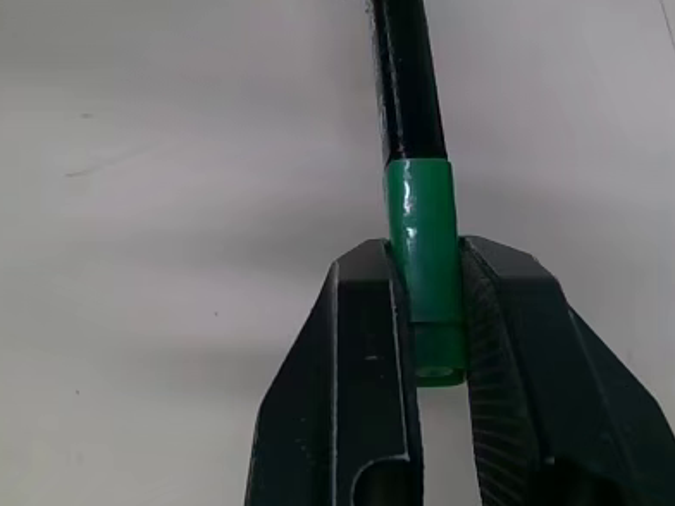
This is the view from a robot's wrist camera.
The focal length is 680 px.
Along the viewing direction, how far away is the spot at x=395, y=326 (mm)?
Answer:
72 millimeters
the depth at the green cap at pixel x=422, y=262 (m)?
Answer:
0.095 meters
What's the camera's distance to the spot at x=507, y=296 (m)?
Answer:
0.075 meters
